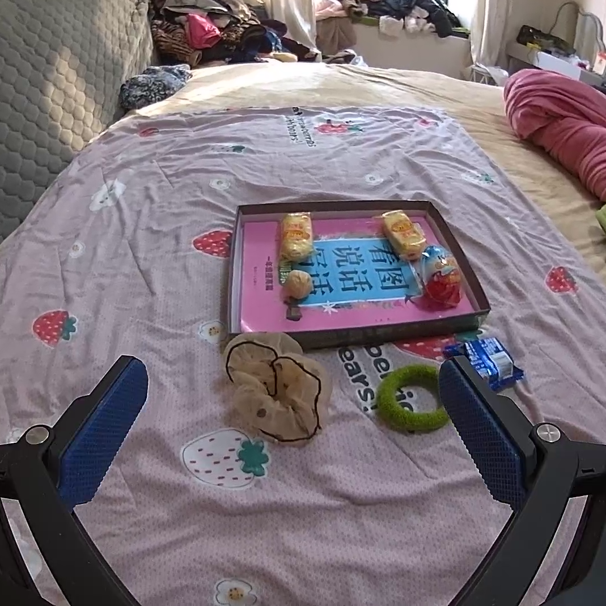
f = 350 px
Operator: What's the z-distance of the beige scrunchie at pixel [280, 397] from the camera? A rough figure will do.
Robot: Seen from the camera, the beige scrunchie at pixel [280, 397] lies at a depth of 302 millimeters.
Operator: Give your best guess for how wide the beige scrunchie at pixel [280, 397] is. A rough figure will do.
Robot: The physical width of the beige scrunchie at pixel [280, 397] comes out to 86 millimeters.
Operator: Can you tell me which is farther away, the tray or the green scrunchie at pixel [419, 374]?
Robot: Of the tray and the green scrunchie at pixel [419, 374], the more remote from the camera is the tray.
